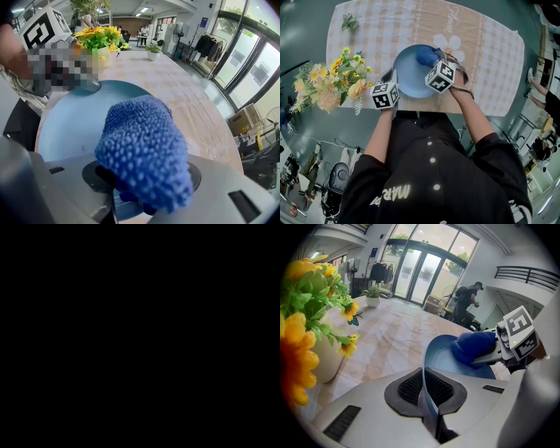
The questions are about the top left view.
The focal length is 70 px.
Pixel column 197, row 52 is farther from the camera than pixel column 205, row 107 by 1806 millimeters.
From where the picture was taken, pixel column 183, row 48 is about 2418 millimeters away.
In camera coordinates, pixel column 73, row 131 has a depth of 97 millimeters.
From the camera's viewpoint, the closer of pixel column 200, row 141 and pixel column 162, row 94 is pixel column 200, row 141.
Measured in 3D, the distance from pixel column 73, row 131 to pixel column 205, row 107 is 339 millimeters.
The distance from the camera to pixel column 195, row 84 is 260 millimeters.
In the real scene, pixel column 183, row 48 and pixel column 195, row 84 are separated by 3905 millimeters, point to point.
